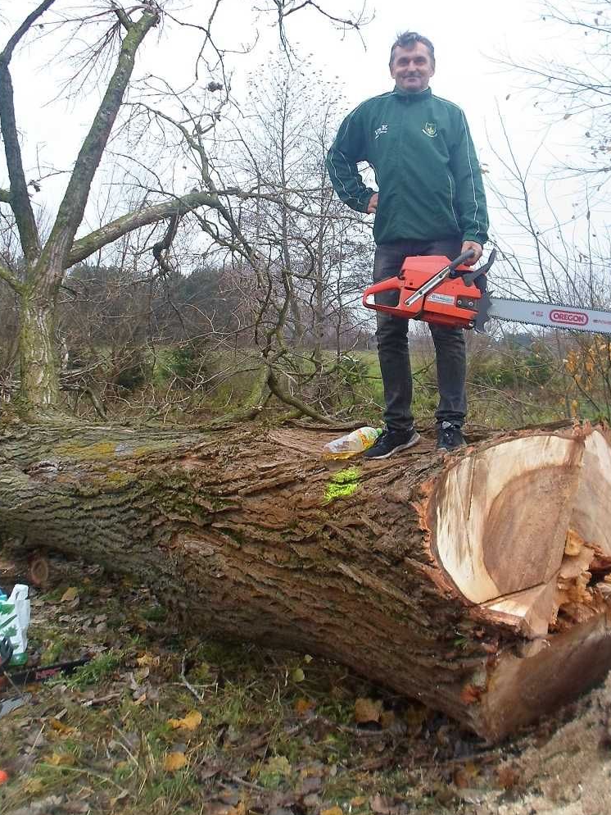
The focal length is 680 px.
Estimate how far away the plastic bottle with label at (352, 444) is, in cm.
310.0
